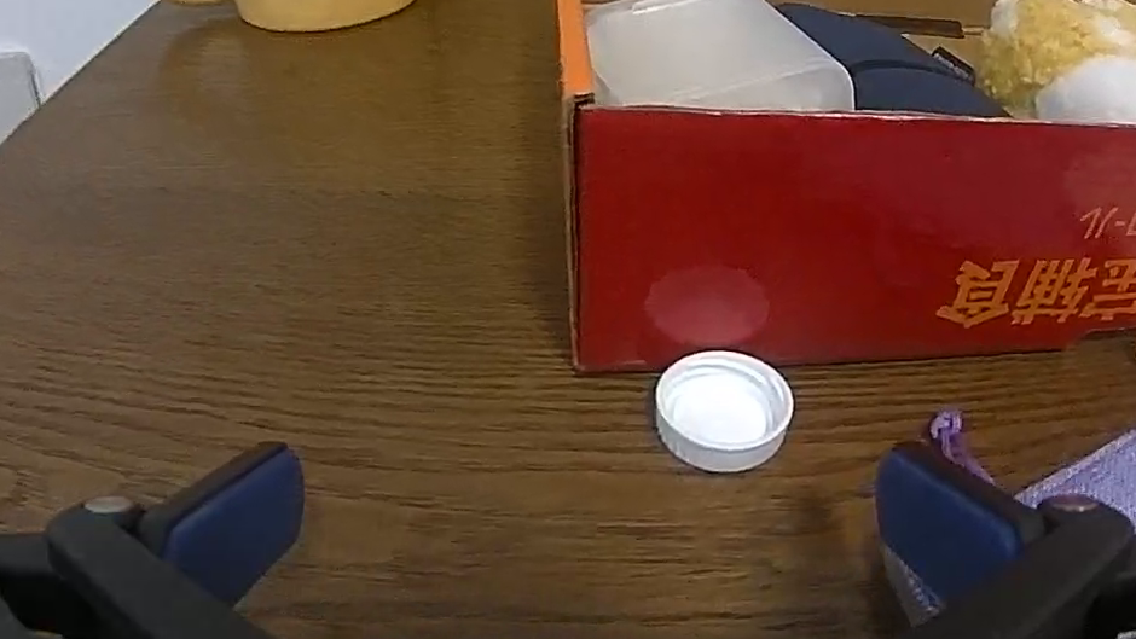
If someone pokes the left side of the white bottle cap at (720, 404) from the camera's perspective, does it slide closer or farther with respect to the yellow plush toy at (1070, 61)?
Closer.

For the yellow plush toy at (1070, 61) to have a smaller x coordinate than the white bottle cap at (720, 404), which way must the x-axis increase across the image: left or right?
Left.

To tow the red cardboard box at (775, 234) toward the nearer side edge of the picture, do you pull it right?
Yes.

